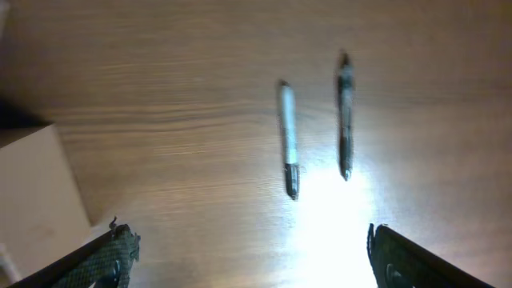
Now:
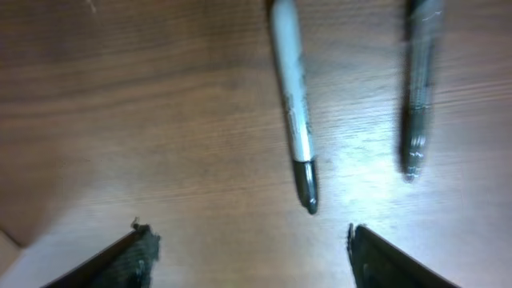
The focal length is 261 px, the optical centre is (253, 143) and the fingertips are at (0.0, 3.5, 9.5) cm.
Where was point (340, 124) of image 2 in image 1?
[309, 145]
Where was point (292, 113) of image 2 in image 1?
[287, 137]
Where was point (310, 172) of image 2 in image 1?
[294, 171]
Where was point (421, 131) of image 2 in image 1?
[348, 151]
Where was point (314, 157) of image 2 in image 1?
[296, 162]
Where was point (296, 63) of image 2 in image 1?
[290, 114]
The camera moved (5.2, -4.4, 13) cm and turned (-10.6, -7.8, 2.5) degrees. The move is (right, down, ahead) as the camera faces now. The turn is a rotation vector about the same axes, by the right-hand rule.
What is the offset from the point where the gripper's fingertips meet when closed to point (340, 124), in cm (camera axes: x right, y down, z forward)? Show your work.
In image 1: (309, 145)
Lens distortion: small
Corrected for the turn = (309, 145) rotated by (10.6, 7.8, -2.5) degrees = (348, 92)
Parallax in y = 92 - 124 = -32 px
Pixels from centre = 92 - 143 = -51 px
Depth = (focal length * move down - pixels from centre * move ahead) / parallax = (261 * (-4.4) - (-51) * 13) / (-32) = (-1148.4 - (-663)) / (-32) = -485.4 / (-32) = 15.2 cm
Right of the camera = (x - centre x) * depth / focal length = (340 - 253) * 15.2 / 261 = 5.1 cm
Down from the camera = (y - centre y) * depth / focal length = (124 - 143) * 15.2 / 261 = -1.1 cm
Offset = (right, down, depth) - fingertips = (5.1, -1.1, 15.2) - (0.0, 3.5, 9.5) = (5.1, -4.6, 5.7) cm
If I closed now, would that point be between the fingertips? no
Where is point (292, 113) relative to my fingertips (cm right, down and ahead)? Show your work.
In image 1: (287, 137)
Lens distortion: small
Corrected for the turn = (287, 137) rotated by (10.6, 7.8, -2.5) degrees = (324, 85)
Parallax in x = 324 - 292 = 32 px
Pixels from centre = 324 - 253 = 71 px
Depth = (focal length * move right - pixels from centre * move ahead) / parallax = (261 * 5.2 - 71 * 13) / 32 = (1357.2 - 923) / 32 = 434.2 / 32 = 13.6 cm
Right of the camera = (x - centre x) * depth / focal length = (292 - 253) * 13.6 / 261 = 2.0 cm
Down from the camera = (y - centre y) * depth / focal length = (113 - 143) * 13.6 / 261 = -1.6 cm
Offset = (right, down, depth) - fingertips = (2.0, -1.6, 13.6) - (0.0, 3.5, 9.5) = (2.0, -5.1, 4.1) cm
If I closed now, would that point be between the fingertips? no
